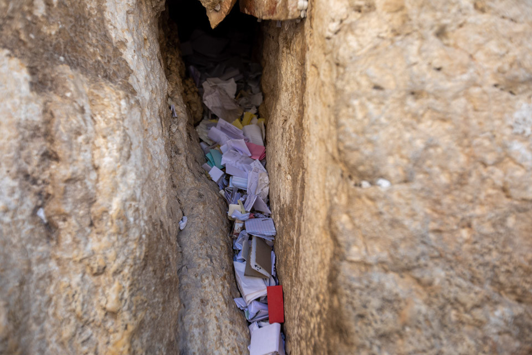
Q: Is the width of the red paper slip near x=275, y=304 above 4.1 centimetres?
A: nope
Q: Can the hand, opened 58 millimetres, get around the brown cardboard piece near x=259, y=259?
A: yep
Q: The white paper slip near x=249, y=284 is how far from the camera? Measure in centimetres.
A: Depth: 48.1 centimetres.
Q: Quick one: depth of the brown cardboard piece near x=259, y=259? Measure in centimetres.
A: 48.5 centimetres or so.
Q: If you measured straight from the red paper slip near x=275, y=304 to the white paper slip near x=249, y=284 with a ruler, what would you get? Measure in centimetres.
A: About 4.2 centimetres, straight-line.
